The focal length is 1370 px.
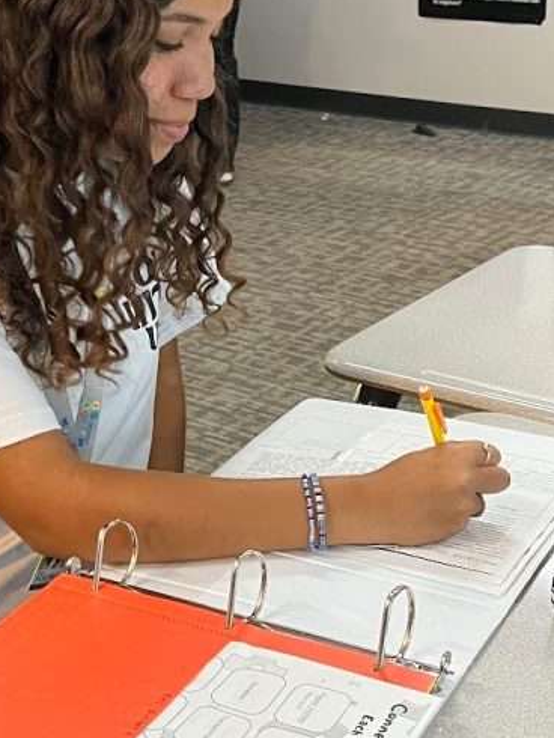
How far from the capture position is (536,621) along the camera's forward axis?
0.99 metres

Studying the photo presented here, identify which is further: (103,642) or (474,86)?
(474,86)

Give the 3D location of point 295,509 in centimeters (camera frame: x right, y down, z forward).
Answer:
(1, 11, 106)

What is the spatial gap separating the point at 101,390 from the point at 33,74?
11.9 inches

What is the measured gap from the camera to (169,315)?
4.37 ft

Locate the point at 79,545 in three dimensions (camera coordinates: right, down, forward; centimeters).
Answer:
(-15, 13, 103)

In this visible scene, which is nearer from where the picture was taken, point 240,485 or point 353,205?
point 240,485

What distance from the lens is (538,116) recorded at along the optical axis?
5.29m

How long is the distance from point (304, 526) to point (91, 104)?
0.37 m

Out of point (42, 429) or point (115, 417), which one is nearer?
point (42, 429)

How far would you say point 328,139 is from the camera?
17.8 feet

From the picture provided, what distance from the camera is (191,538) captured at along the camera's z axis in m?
1.04

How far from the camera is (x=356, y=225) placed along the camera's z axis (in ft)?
14.2

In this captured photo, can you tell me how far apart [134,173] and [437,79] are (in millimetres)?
4527

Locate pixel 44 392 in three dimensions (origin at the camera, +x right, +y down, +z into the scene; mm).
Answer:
(-195, 20, 1137)

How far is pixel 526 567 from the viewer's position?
105cm

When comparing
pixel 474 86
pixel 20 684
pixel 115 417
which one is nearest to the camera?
pixel 20 684

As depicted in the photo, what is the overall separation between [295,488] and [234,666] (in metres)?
0.20

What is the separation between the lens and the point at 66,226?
1095 millimetres

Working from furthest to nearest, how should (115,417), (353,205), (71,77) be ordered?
1. (353,205)
2. (115,417)
3. (71,77)

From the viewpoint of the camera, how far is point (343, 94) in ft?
18.9

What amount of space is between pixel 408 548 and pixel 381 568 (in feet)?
0.13

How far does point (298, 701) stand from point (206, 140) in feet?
2.02
